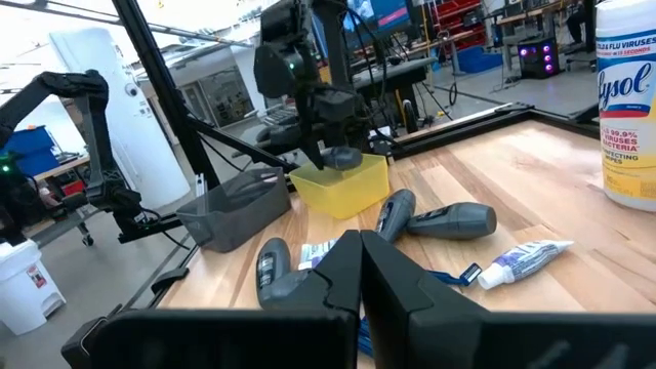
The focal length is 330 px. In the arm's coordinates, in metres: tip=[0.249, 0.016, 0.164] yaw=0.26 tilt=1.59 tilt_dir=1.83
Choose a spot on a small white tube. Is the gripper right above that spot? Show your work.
Small white tube: at (525, 259)
Where the gripper would land: below the picture
Error right in the picture ≈ 0.131 m
Error up in the picture ≈ 0.179 m
Picture right, in the arm's axes = (cos(yaw), sin(yaw)) = (cos(0.26), sin(0.26)) = (0.966, 0.257)
Picture up, in the arm's axes = (-sin(yaw), cos(yaw)) = (-0.257, 0.966)
Move = error right * picture right + error up * picture up = 0.131 * (0.966, 0.257) + 0.179 * (-0.257, 0.966) = (0.081, 0.207) m
Goal = tip + move = (0.249, 0.016) + (0.081, 0.207) = (0.330, 0.223) m
Length of the move = sqrt(0.081^2 + 0.207^2) = 0.222 m
Lined up (within 0.02 m)? 0.222 >= 0.02, so no
